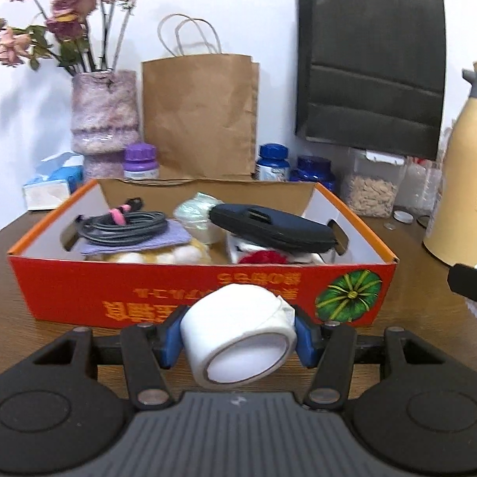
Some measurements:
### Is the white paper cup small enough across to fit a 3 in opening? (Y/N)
Y

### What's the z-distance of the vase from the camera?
16.5 in

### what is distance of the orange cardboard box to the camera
8.3 in

